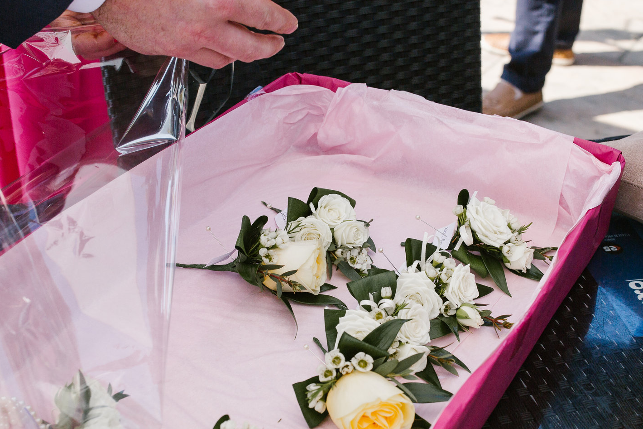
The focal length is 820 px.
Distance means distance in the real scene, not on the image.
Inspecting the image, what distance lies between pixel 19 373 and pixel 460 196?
0.58m

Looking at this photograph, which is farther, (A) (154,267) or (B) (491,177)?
(B) (491,177)

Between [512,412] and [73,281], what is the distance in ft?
1.54

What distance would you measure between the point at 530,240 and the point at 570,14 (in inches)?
108

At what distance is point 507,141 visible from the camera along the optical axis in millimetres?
1177

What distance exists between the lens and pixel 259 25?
979mm

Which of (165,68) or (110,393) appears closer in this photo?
(110,393)

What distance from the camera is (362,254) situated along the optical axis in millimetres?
1021

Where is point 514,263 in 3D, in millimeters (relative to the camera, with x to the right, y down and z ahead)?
(241, 61, 1008)

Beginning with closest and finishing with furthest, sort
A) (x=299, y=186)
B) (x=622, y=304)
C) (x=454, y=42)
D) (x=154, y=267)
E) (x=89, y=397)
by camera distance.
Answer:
(x=89, y=397), (x=154, y=267), (x=622, y=304), (x=299, y=186), (x=454, y=42)

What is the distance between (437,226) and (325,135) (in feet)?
0.86

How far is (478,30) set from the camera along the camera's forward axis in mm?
1555

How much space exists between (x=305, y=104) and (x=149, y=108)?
13.9 inches

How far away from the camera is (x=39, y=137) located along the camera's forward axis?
3.50 ft

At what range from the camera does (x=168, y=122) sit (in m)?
1.00

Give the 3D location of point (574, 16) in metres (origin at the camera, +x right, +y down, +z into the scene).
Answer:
(1.10, -0.86, 3.58)

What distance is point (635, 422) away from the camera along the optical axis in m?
0.83

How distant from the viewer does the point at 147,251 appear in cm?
85

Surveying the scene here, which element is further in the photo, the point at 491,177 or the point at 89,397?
the point at 491,177

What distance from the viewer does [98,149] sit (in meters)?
0.97

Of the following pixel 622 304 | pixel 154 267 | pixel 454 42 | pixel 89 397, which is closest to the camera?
pixel 89 397

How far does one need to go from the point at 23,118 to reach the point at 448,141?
581 millimetres

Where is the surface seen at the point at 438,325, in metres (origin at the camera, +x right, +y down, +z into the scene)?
(0.13, 0.12, 0.89)
